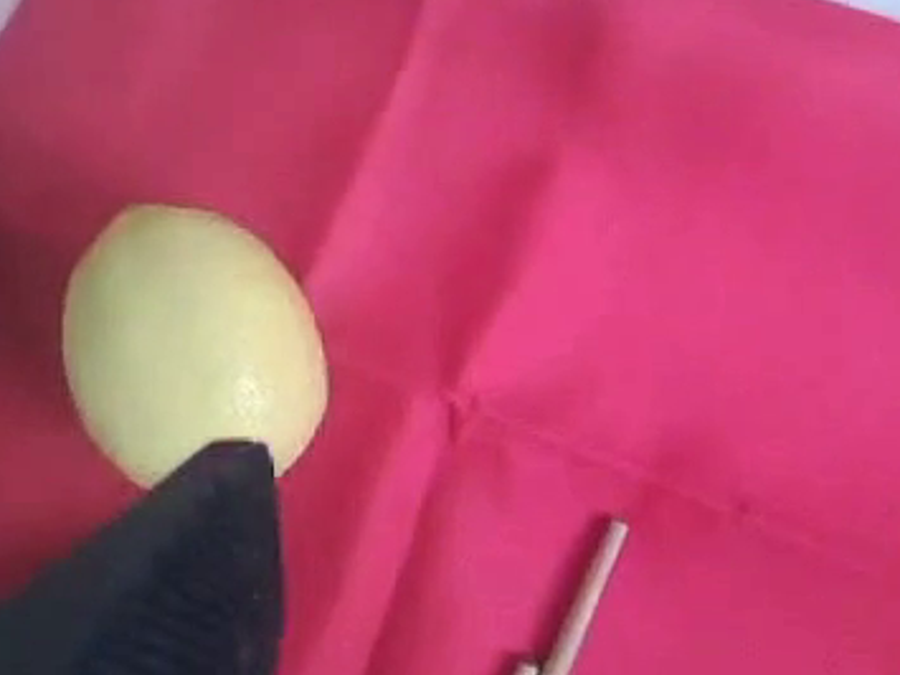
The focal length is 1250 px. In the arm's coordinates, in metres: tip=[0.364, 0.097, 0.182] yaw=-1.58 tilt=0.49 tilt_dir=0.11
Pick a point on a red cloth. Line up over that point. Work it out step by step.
Red cloth: pixel (668, 244)
Where the gripper would land: (633, 419)
Offset right in the picture ≈ 0.008 m
Offset up in the picture ≈ 0.045 m
Picture right, in the arm's axes = (cos(yaw), sin(yaw)) = (cos(-1.58), sin(-1.58)) = (-0.009, -1.000)
Picture up, in the arm's axes = (-sin(yaw), cos(yaw)) = (1.000, -0.009)
Move = offset right × picture right + offset up × picture up = 0.008 × (-0.009, -1.000) + 0.045 × (1.000, -0.009) = (0.045, -0.008) m
Target = tip + move = (0.364, 0.097) + (0.045, -0.008) = (0.409, 0.089) m
Length of the move = √(0.045² + (-0.008)²) = 0.046 m
Already lined up (within 0.02 m)? 0.046 ≥ 0.02, so no
